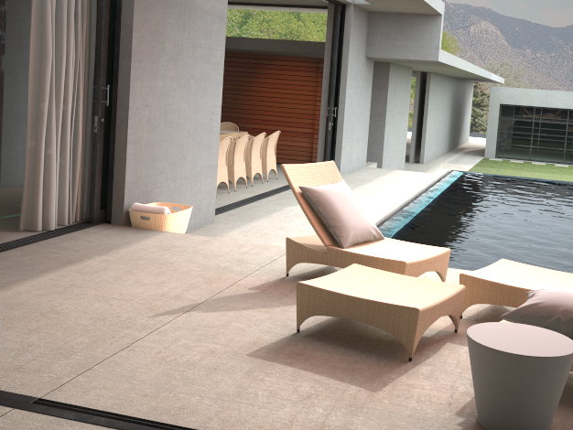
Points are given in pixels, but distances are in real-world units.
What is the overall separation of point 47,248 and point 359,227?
248 centimetres

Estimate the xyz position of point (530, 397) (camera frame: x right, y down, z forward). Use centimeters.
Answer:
(102, 76, 341)

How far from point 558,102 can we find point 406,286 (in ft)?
89.9

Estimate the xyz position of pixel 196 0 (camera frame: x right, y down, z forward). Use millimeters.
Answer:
(-957, -2277, 8476)

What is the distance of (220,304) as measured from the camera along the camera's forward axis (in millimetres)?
5234

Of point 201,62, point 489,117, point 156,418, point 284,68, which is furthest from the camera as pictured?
point 489,117

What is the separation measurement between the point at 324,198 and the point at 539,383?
2796 mm

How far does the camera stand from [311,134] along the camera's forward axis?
20.1 meters

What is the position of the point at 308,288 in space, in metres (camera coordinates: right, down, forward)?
(0.13, 0.42, 4.67)

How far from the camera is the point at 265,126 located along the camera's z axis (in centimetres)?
2046

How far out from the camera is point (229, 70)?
22.1m

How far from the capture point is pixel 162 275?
586 centimetres

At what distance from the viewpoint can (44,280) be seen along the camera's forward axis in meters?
5.54

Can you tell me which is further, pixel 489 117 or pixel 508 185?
pixel 489 117

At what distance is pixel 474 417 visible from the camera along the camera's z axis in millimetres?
3689

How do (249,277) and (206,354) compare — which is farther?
(249,277)

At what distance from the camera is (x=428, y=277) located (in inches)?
249

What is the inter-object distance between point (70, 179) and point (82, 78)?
0.92m

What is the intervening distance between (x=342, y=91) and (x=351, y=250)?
32.0ft

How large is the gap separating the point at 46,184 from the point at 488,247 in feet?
16.4

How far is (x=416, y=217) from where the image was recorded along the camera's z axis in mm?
11160

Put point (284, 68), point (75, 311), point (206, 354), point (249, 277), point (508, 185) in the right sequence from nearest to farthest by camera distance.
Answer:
point (206, 354), point (75, 311), point (249, 277), point (508, 185), point (284, 68)

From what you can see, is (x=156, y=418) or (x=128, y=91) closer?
(x=156, y=418)
